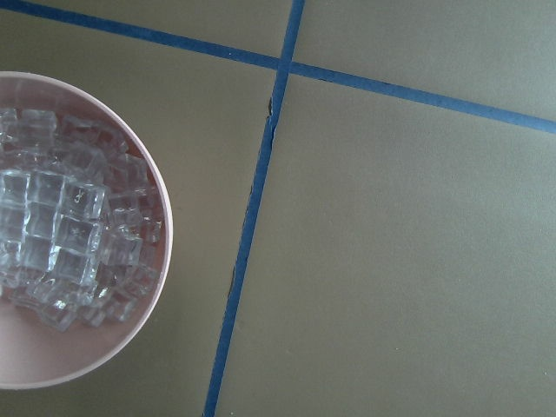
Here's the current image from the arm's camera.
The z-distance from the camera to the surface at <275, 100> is 35 centimeters.
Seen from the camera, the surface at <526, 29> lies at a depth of 35 centimeters.
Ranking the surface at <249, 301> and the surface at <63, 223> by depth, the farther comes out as the surface at <249, 301>.
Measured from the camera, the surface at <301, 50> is 34 centimeters away.
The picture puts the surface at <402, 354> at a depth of 36 centimeters.
